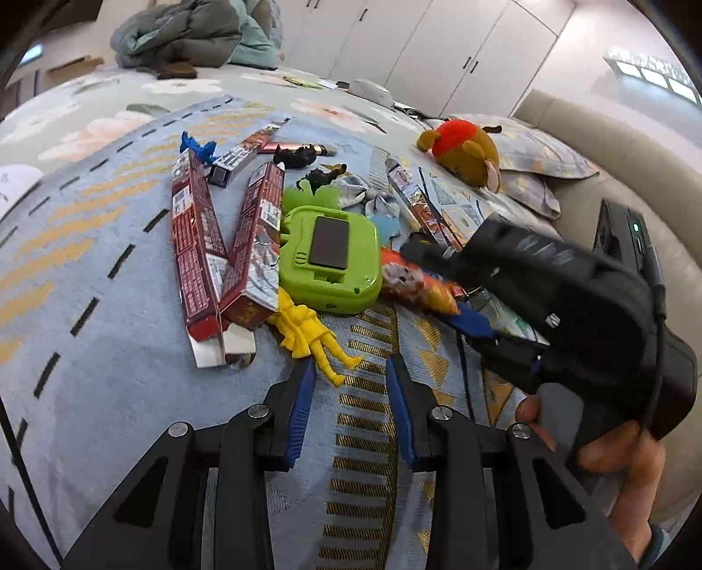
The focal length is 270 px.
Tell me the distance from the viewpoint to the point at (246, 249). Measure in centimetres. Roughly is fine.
12
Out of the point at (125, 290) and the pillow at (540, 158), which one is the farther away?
pillow at (540, 158)
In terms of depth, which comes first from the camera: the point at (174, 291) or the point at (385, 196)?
point at (174, 291)
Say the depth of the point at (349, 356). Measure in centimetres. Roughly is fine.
13
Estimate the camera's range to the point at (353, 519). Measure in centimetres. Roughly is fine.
8
